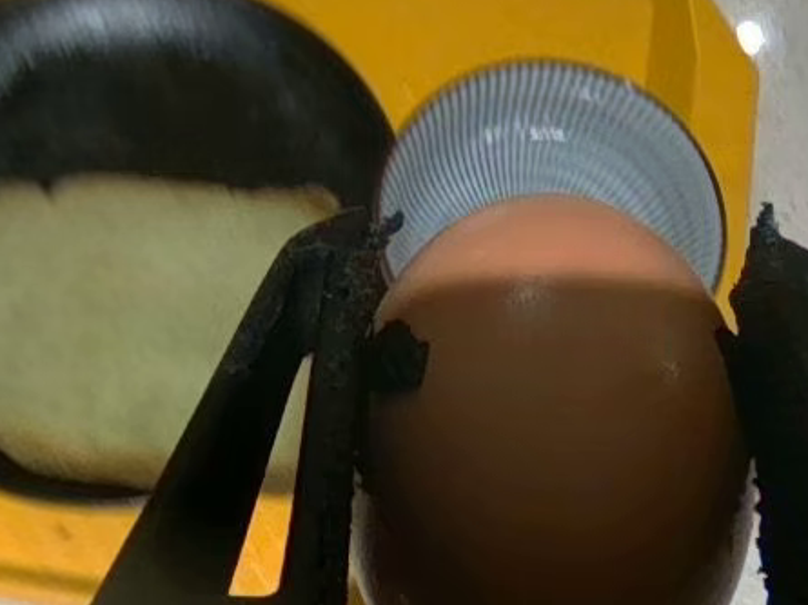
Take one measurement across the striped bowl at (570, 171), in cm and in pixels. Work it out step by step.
True size ≈ 10.9 cm
Edges: (389, 163), (713, 179)
Apparent size = √((713 − 389)² + (179 − 163)²) = 324 px
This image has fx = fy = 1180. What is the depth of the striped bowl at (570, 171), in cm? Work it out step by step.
Distance from the camera = focal length × true size / apparent size = 1180 × 10.9 / 324 = 39.7 cm
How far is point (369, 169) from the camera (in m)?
0.428
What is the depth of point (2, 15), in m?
0.433
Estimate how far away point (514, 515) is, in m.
0.109
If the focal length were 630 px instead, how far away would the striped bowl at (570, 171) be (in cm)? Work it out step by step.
Distance from the camera = focal length × true size / apparent size = 630 × 10.9 / 324 = 21.2 cm
